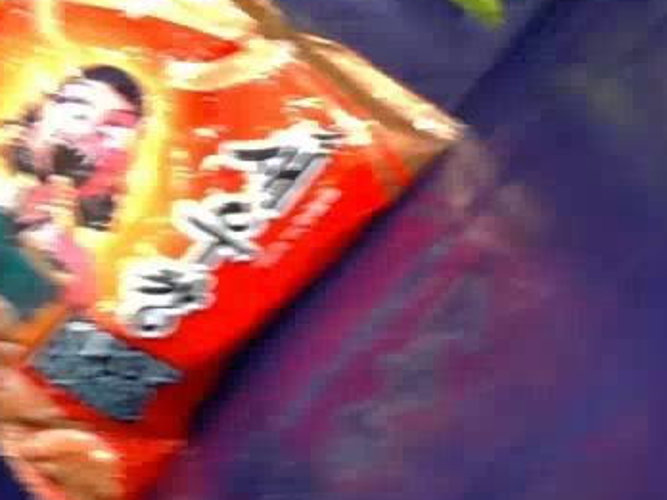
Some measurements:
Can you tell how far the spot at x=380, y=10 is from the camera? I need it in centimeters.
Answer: 30.3 cm
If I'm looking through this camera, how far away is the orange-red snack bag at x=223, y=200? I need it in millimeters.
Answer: 267 mm
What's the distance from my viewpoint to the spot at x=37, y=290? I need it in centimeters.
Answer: 27.6 cm
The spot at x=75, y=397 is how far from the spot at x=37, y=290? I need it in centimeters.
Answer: 4.4 cm
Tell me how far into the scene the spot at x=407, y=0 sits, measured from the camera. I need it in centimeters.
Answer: 30.2 cm
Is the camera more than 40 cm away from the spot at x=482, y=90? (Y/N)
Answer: N
